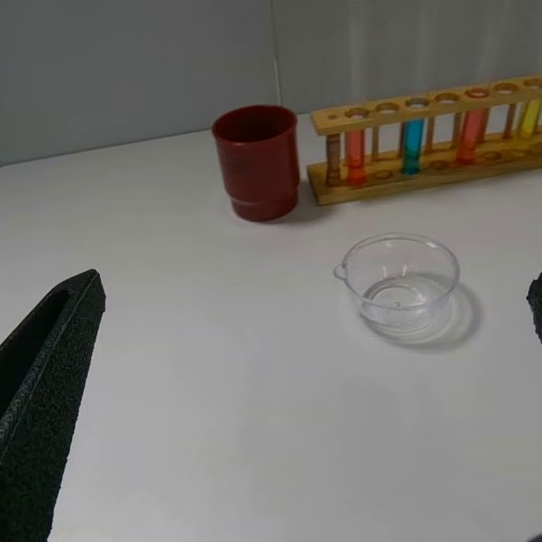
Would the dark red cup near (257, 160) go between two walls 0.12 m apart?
Yep.
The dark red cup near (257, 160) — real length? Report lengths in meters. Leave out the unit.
0.12
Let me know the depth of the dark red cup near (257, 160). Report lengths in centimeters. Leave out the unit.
51
